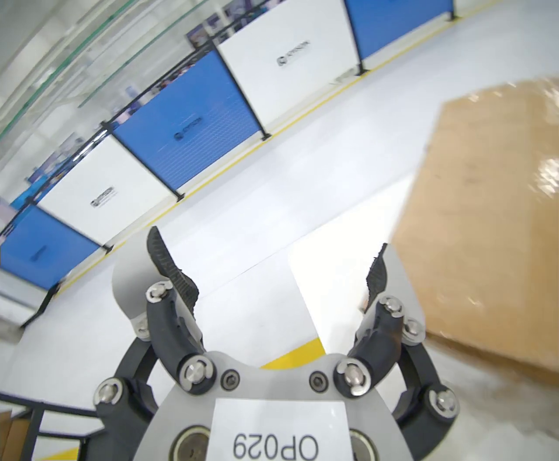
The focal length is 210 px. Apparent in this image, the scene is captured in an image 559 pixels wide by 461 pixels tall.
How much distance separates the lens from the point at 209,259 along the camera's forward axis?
1635mm

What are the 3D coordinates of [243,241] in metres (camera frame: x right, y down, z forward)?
(-0.204, 0.054, 1.559)

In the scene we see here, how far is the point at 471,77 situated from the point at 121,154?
137.78 inches

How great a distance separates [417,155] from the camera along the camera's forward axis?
4.096 ft

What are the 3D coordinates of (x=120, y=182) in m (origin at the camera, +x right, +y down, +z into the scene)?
(-1.931, -0.669, 2.613)

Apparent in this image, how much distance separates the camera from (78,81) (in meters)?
5.10

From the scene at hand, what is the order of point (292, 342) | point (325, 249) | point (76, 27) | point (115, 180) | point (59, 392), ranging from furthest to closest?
point (76, 27), point (115, 180), point (59, 392), point (292, 342), point (325, 249)

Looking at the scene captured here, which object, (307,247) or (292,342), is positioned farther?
(292,342)

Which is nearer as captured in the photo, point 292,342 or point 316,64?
point 292,342

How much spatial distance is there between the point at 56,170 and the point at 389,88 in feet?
12.44

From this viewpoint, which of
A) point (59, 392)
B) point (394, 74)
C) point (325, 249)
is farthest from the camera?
point (394, 74)

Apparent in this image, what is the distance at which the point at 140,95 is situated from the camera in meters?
2.09

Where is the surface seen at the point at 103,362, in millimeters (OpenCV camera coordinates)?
(-1239, 948, 1455)

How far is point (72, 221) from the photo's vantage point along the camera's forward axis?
9.059ft

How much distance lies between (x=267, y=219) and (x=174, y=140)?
5.641 feet

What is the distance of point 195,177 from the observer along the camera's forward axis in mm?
2755

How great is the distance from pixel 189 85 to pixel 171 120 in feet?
1.36

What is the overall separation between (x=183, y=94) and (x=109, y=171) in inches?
52.31

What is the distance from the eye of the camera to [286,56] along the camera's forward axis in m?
2.17

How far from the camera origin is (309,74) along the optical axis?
2341 mm

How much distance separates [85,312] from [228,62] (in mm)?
3032

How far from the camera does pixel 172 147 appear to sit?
247.0 centimetres

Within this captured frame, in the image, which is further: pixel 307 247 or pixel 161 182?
pixel 161 182
